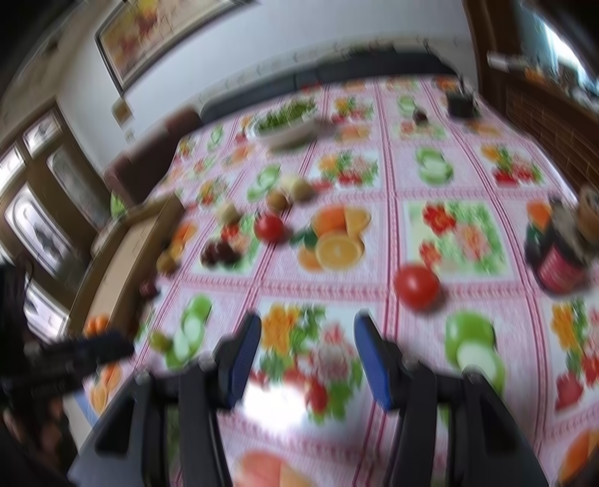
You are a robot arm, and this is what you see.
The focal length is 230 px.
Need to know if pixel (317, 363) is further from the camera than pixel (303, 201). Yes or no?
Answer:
No
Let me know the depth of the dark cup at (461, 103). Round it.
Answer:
28 cm
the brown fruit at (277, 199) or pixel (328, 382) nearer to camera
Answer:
Pixel (328, 382)
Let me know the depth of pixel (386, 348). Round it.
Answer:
9 cm
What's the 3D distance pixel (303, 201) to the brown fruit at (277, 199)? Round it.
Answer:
3 cm
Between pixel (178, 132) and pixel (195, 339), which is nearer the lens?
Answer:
Pixel (195, 339)
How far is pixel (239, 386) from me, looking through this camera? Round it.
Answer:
7 cm
